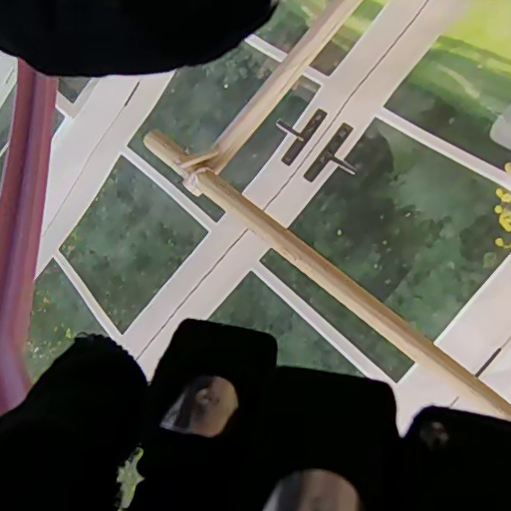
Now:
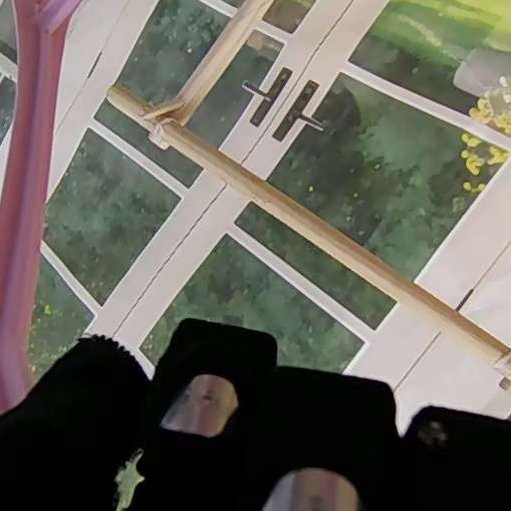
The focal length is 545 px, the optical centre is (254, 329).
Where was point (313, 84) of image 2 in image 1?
[347, 127]
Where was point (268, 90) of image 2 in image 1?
[302, 130]
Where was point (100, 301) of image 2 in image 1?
[121, 328]
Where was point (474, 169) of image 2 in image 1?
[507, 226]
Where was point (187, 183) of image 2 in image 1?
[215, 217]
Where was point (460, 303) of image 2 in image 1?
[484, 364]
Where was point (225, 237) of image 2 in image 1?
[250, 275]
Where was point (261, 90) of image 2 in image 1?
[294, 129]
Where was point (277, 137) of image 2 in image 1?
[308, 178]
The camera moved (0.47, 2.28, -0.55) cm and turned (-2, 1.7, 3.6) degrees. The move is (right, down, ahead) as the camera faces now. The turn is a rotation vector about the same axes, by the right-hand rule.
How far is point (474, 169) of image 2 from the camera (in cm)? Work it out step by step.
Same point in image 1: (507, 226)
Lens distortion: small
Corrected for the turn = (507, 226) rotated by (2, -1.7, -3.6) degrees = (482, 192)
Parallax in y = 192 - 169 = 23 px
Pixels from centre = 192 - 329 = -137 px
Depth = (focal length × move down - pixels from centre × move ahead) / parallax = (545 × 2.28 - (-137) × (-0.55)) / 23 = (1242.6 - 75.35) / 23 = 1167.25 / 23 = 50.8 cm
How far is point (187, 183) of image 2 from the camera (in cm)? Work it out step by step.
Same point in image 1: (215, 217)
Lens distortion: small
Corrected for the turn = (215, 217) rotated by (2, -1.7, -3.6) degrees = (191, 200)
Parallax in y = 200 - 183 = 17 px
Pixels from centre = 200 - 329 = -129 px
Depth = (focal length × move down - pixels from centre × move ahead) / parallax = (545 × 2.28 - (-129) × (-0.55)) / 17 = (1242.6 - 70.95) / 17 = 1171.65 / 17 = 68.9 cm
